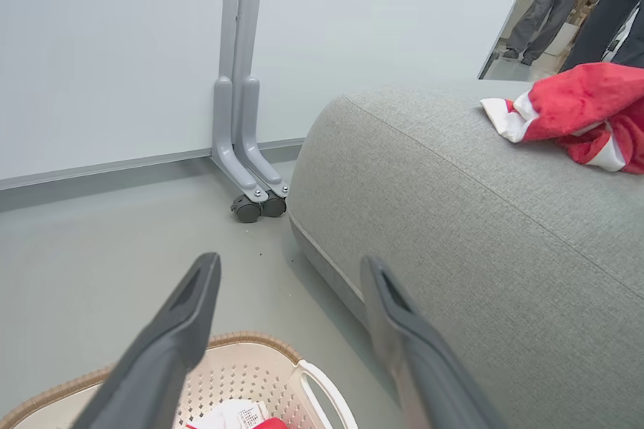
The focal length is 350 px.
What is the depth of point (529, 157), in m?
0.37
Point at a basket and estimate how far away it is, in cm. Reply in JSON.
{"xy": [253, 369], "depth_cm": 39.1}
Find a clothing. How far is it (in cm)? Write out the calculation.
Position in the image: (622, 113)
Opposite edges: (586, 164), (602, 62)
Size in the image = sqrt((602 - 586)^2 + (164 - 62)^2) = 103 px
Actual size ≈ 11.2 cm
Distance from the camera = focal length * actual size / size in the image = 350 * 11.2 / 103 = 38.1 cm
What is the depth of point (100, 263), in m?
0.60
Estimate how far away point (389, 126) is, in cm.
43.8
